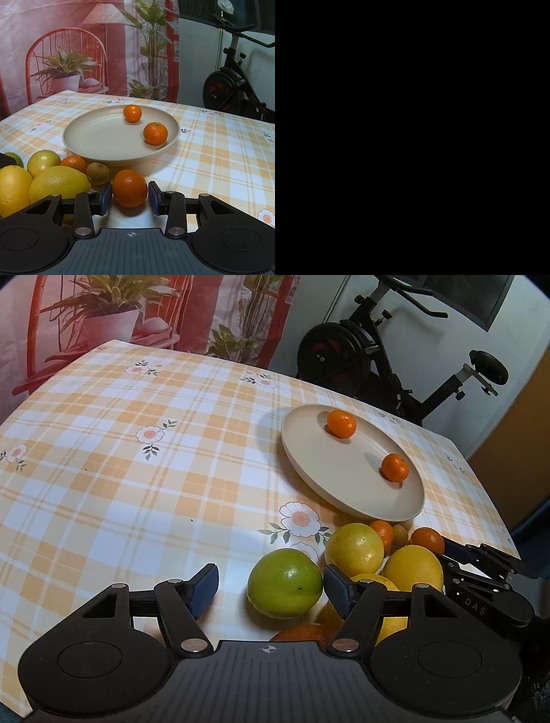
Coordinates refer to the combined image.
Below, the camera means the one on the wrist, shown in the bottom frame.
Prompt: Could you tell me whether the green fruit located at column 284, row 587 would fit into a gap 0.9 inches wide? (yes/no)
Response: No

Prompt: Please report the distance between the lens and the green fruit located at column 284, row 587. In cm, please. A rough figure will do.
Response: 14 centimetres

